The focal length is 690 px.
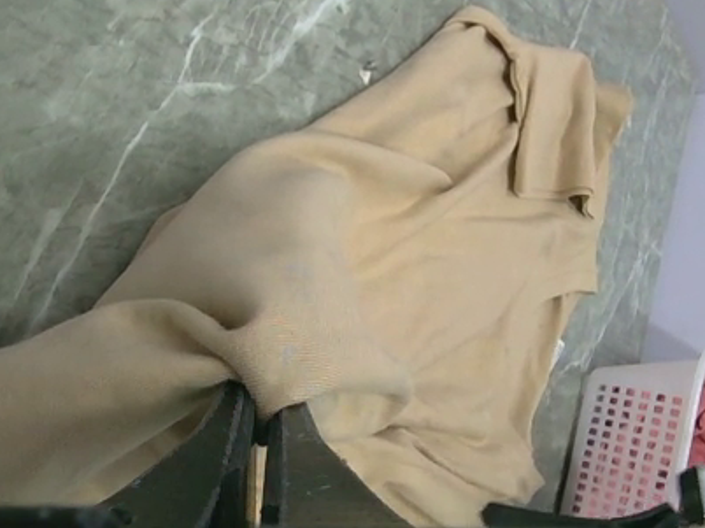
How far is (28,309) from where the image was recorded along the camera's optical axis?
0.746ft

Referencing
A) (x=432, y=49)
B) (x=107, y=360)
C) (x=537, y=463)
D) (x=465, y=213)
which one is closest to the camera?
(x=107, y=360)

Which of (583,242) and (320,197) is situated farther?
(583,242)

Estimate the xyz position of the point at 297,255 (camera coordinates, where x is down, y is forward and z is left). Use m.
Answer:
(-0.002, 0.186, 0.015)

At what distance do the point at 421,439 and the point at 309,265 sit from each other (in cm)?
26.3

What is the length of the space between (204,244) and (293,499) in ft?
0.42

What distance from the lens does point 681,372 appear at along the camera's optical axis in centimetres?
59.4

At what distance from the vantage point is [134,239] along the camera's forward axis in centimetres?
25.9

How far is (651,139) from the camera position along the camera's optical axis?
0.75 meters

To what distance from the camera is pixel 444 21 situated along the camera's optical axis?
41.5cm

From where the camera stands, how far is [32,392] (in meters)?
0.15

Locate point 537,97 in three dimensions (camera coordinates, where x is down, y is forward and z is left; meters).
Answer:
(-0.112, 0.483, -0.124)

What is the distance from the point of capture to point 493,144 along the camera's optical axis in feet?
1.49

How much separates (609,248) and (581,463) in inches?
8.23

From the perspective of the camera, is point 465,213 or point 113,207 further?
point 465,213

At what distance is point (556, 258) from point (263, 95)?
12.23 inches

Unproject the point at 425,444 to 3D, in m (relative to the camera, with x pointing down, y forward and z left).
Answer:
(0.110, 0.417, -0.044)

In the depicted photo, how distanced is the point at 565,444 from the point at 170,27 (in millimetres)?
541

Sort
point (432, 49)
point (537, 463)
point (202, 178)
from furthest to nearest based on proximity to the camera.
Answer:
point (537, 463) > point (432, 49) > point (202, 178)

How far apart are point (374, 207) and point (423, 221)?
4.3 cm

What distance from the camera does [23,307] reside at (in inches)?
8.90

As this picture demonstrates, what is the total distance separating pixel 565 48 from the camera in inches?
21.81
